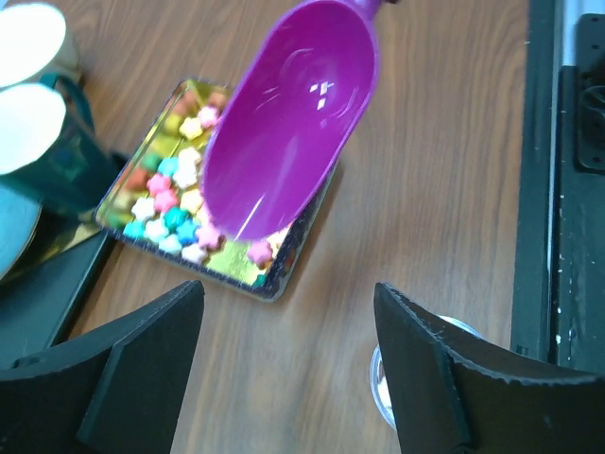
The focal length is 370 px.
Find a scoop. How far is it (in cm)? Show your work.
Position in the image: (295, 109)
Edges: (241, 83), (346, 140)
Span in the image = √((346 - 241)² + (140 - 83)²) = 119 px
Real span ≈ 5.9 cm
Depth = focal length × real span / span in the image = 370 × 5.9 / 119 = 18.3 cm
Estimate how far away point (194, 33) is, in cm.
46.6
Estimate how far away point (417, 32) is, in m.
0.43
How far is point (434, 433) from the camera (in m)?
0.08
